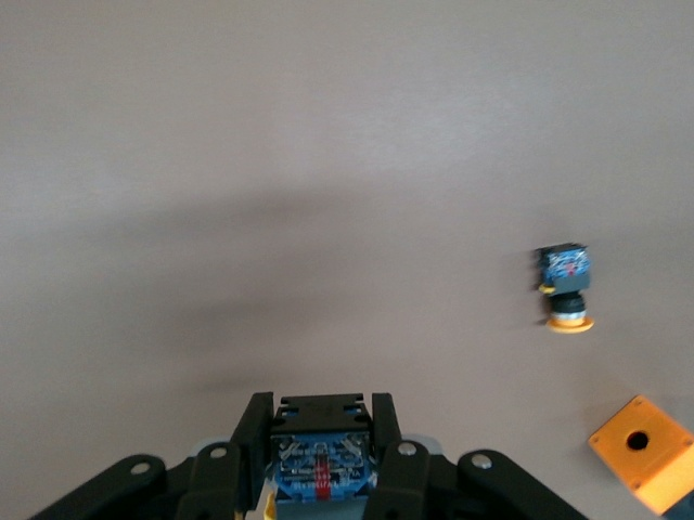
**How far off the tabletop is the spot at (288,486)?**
approx. 26.5 centimetres

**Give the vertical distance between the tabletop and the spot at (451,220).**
approx. 0.0 centimetres

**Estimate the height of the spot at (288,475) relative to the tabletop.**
approx. 26.4 centimetres

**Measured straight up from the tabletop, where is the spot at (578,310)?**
approx. 2.9 centimetres

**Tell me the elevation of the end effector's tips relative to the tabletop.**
approx. 23.6 centimetres

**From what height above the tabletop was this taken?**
approx. 38.2 centimetres

